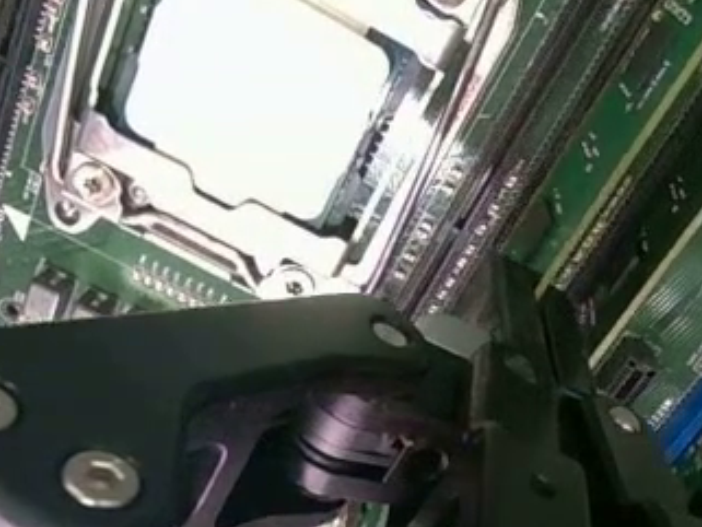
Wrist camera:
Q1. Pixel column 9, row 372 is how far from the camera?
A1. 8.0 cm

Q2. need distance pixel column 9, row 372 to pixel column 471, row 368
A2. 6.4 cm

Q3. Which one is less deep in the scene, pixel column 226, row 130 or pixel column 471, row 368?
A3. pixel column 471, row 368

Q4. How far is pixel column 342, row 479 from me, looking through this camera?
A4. 10.8 cm

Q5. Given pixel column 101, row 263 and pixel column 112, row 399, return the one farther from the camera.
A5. pixel column 101, row 263

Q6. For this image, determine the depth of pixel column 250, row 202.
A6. 18.2 cm

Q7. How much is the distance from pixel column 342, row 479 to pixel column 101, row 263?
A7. 11.2 cm

